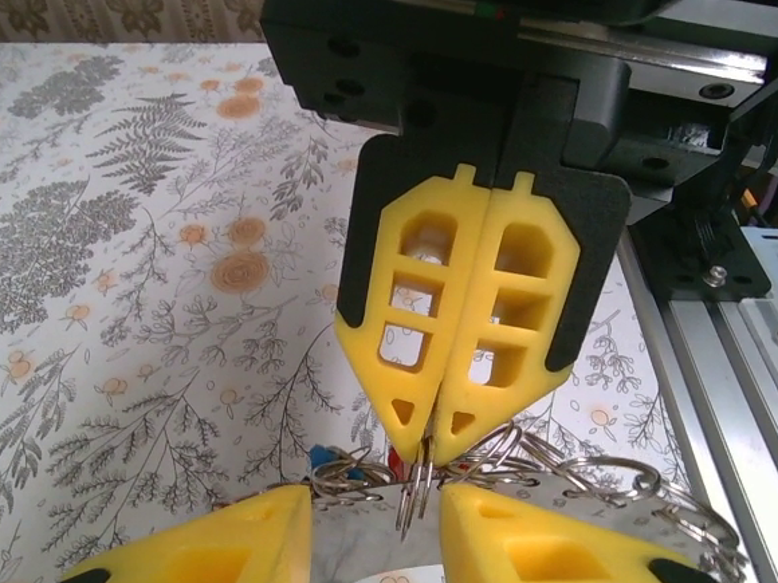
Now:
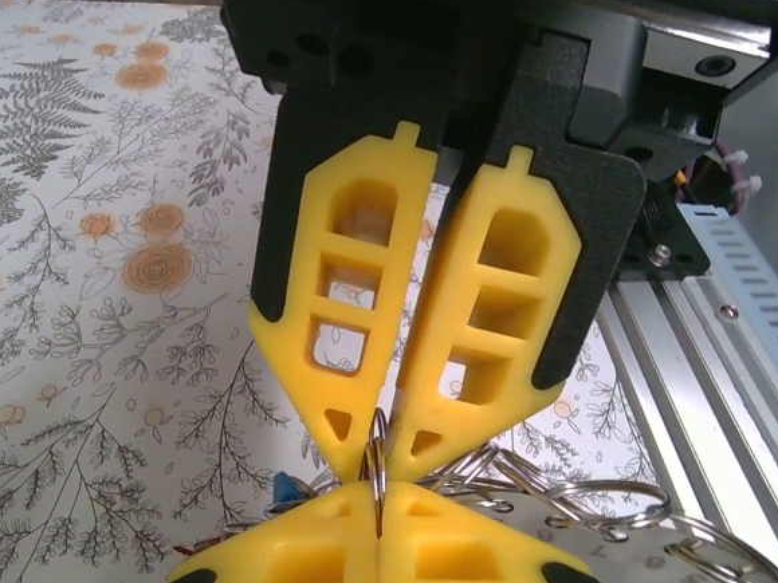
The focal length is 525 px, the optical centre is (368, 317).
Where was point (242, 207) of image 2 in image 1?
[316, 221]
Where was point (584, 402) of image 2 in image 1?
[622, 412]
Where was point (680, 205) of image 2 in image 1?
[746, 228]
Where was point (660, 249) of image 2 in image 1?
[716, 270]
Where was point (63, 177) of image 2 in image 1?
[169, 194]
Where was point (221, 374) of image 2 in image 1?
[287, 365]
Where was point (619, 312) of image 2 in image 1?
[668, 330]
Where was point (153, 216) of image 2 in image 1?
[240, 228]
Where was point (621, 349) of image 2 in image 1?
[667, 365]
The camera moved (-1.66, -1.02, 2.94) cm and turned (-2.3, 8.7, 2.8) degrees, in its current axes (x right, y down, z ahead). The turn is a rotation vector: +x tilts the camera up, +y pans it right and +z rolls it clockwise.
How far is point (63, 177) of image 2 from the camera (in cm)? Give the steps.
Match in image 1: (169, 194)
Lens distortion: small
With the camera's turn undone = (169, 194) rotated by (2.3, -8.7, -2.8) degrees = (62, 174)
Disparity in y = 174 - 177 = -3 px, too small to triangulate
Depth by eye: about 34.8 cm
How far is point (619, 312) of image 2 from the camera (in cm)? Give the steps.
Match in image 1: (668, 330)
Lens distortion: small
With the camera's turn undone = (668, 330) rotated by (2.3, -8.7, -2.8) degrees = (570, 297)
Disparity in x = 570 - 619 = -49 px
Pixels from centre = 570 - 368 = 202 px
Depth = (focal length * move right - pixels from centre * move ahead) / disparity = (525 * (-1.66) - 202 * 2.94) / (-49) = (-871.5 - 593.88) / (-49) = -1465.38 / (-49) = 29.9 cm
